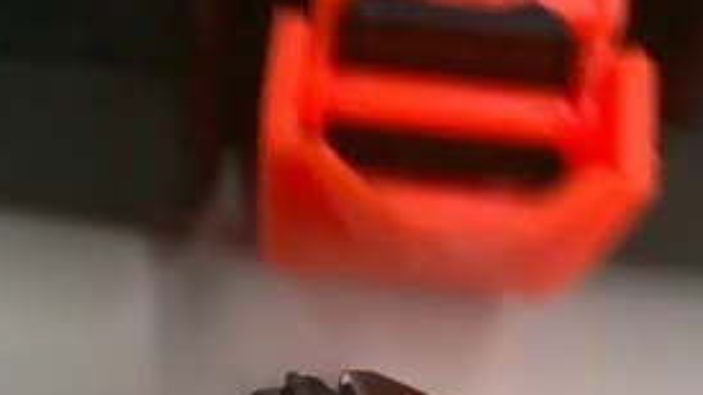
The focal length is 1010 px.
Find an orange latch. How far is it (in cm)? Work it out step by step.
Position in the image: (457, 111)
Edge pixels: (266, 96), (656, 140)
Size in the image = √((656 - 266)² + (140 - 96)²) = 392 px
Actual size ≈ 2.8 cm
Depth = focal length · actual size / size in the image = 1010 · 2.8 / 392 = 7.2 cm
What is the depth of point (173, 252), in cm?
10.4
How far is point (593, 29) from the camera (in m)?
0.073
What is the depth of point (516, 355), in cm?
10.1
